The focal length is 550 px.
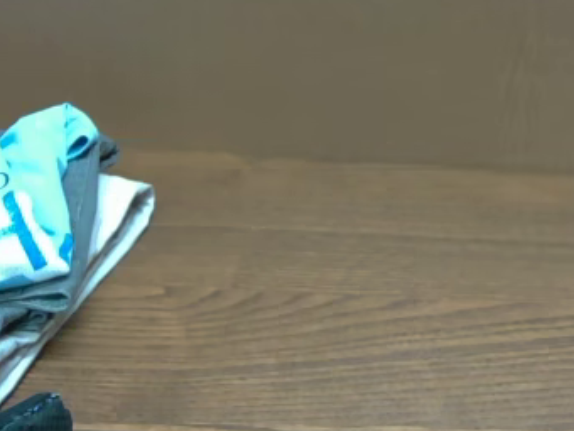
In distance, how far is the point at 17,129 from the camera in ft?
1.306

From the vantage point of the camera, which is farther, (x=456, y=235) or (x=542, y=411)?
(x=456, y=235)

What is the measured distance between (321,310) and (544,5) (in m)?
0.384

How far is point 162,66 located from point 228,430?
397mm

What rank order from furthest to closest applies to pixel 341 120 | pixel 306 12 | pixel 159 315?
pixel 341 120 > pixel 306 12 > pixel 159 315

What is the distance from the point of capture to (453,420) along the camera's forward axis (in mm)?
301

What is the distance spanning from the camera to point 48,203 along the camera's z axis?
34.5 cm

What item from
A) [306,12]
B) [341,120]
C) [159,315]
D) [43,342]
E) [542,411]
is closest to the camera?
[542,411]

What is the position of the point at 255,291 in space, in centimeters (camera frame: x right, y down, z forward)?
(-2.2, 5.5, 40.1)

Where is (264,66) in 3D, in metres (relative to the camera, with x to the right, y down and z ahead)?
(-0.022, -0.151, 0.569)

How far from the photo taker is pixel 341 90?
57.8 centimetres

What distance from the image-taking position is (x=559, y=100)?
57.3 centimetres

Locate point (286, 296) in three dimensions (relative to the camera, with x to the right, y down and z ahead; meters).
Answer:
(0.000, 0.059, 0.396)

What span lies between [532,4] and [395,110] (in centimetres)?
16.9

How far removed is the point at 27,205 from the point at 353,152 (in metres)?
0.371

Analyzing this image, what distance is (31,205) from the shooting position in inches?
12.95

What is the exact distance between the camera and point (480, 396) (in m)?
0.316

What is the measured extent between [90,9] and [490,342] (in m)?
0.470

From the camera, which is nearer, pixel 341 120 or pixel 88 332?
pixel 88 332

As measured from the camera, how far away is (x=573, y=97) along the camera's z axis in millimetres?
571

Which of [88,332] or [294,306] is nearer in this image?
[88,332]

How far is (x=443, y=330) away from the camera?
0.368 metres

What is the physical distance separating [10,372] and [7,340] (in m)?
0.019
